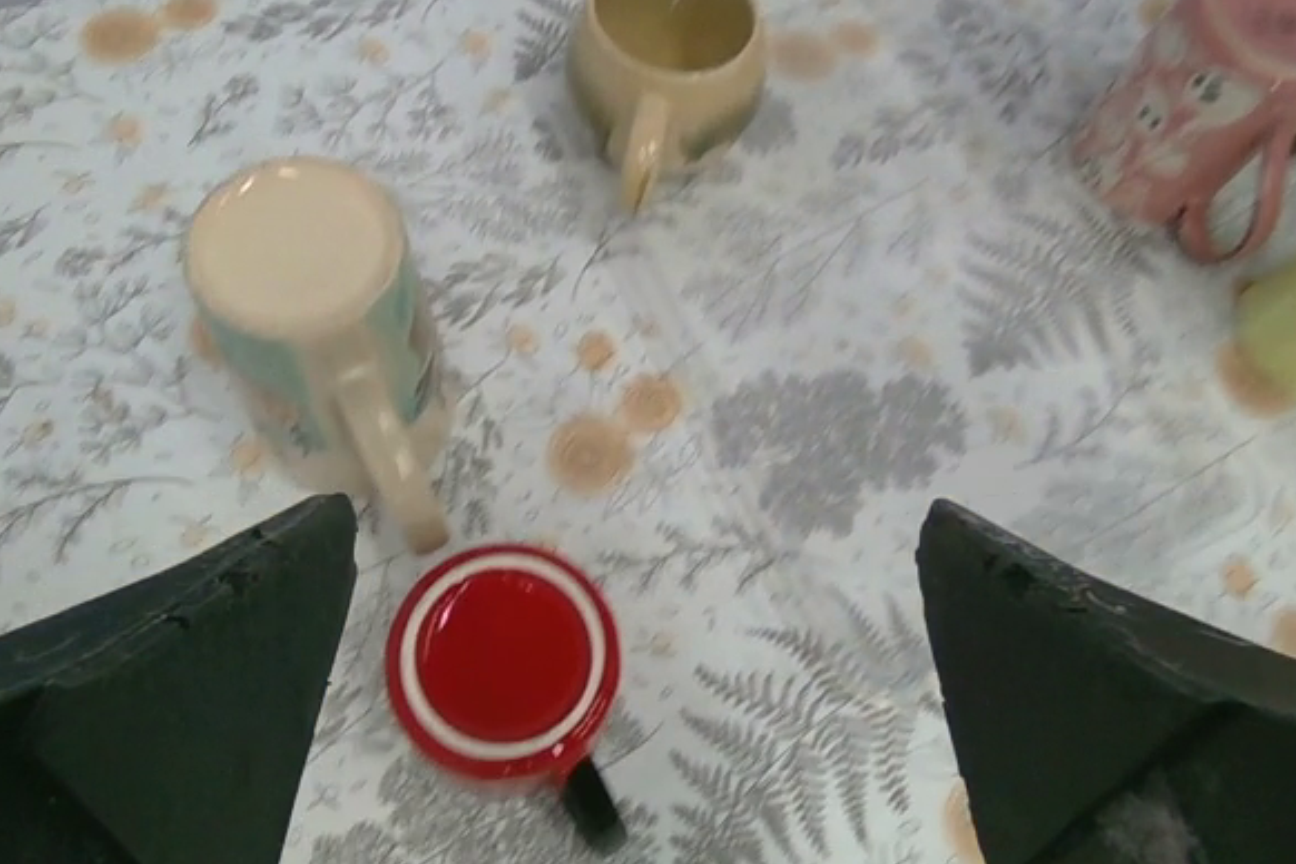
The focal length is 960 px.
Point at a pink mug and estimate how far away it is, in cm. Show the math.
Position in the image: (1239, 59)
Edges: (1137, 49), (1291, 147)
Span in the image = √((1291 − 1137)² + (147 − 49)²) = 183 px
Real span ≈ 9.0 cm
Depth = focal length × real span / span in the image = 960 × 9.0 / 183 = 47.2 cm
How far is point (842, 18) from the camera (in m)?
0.595
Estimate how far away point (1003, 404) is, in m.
0.493
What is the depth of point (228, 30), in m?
0.537
